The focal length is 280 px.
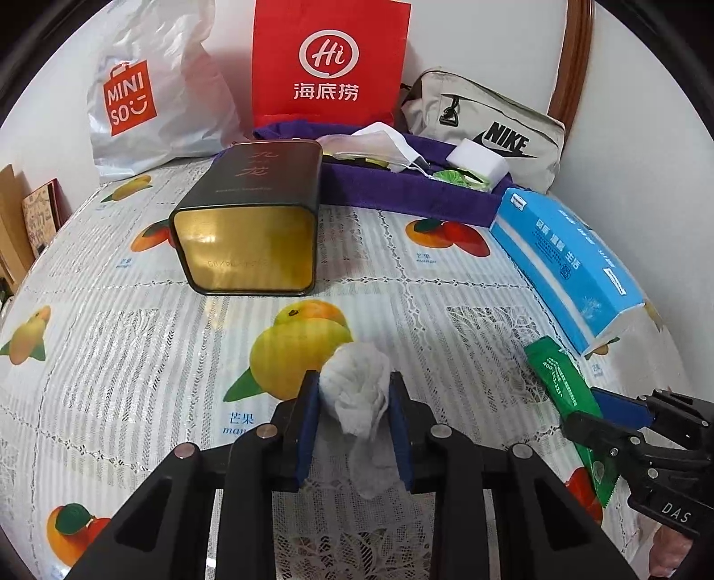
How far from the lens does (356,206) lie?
242 millimetres

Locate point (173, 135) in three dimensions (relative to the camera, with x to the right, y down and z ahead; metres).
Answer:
(-0.239, -0.234, 0.252)

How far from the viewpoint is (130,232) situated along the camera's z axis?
0.625 feet

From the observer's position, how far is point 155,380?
112 millimetres

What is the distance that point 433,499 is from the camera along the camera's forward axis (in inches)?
3.69

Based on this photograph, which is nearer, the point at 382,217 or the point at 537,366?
the point at 537,366

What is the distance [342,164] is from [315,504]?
9.96 inches

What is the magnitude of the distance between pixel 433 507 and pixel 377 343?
3.52 inches

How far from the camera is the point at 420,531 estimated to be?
0.084m

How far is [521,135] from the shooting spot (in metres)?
0.345

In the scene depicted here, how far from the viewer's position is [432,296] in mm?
177

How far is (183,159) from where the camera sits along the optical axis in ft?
1.010

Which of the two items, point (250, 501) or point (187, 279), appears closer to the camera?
point (250, 501)

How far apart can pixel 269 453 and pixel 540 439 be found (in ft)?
0.454

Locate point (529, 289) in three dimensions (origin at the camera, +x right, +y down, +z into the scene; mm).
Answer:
(153, -18, 200)

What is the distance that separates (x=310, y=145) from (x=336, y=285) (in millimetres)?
114

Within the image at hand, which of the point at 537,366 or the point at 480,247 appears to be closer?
the point at 537,366

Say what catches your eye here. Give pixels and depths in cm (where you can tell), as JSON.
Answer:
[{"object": "Miniso bag", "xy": [147, 89]}, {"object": "red Hi bag", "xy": [330, 62]}, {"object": "purple fabric tray", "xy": [401, 191], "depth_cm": 23.1}, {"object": "white sponge block", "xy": [477, 159], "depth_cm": 30.4}, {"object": "Nike pouch", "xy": [486, 125], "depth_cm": 34.3}, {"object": "crumpled white tissue wad", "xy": [357, 388], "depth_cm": 10.5}]
